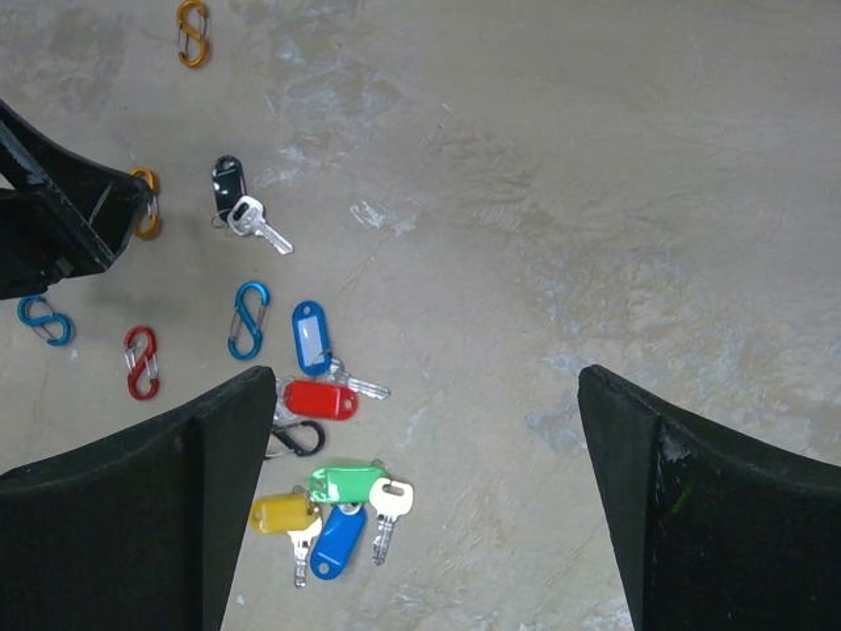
Q: Numbering the items starting from the image's left edge, which gets number 1, the blue-tagged key at (331, 555) or the orange clip at (185, 26)?
A: The orange clip
Q: If the red carabiner clip at (141, 364) drifted to the left in the image, would it gain clearance from the green key at (334, 485)?
A: Yes
Q: Moving your eyes upward from the bottom of the picture, which do you hit first: the red carabiner clip at (141, 364) or the blue-tagged key at (331, 555)?
A: The blue-tagged key
Q: To tow the orange clip at (185, 26) closer to the centre of the photo, which side of it should the rope be tied to, right or left?
A: Right
Q: Sweeping a ruler's edge top-to-bottom across the picture, which object does it meet first, the orange clip at (185, 26) or the blue-tagged key at (331, 555)?
A: The orange clip
Q: If this photo were flipped horizontally, left to right, would the red carabiner clip at (141, 364) be on the right or left side of the green key at (334, 485)?
A: Right
